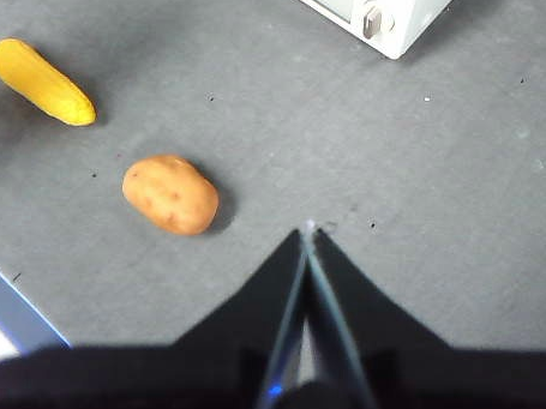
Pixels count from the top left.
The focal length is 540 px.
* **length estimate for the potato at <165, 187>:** 89 mm.
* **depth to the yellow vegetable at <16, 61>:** 553 mm.
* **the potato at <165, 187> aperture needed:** 57 mm.
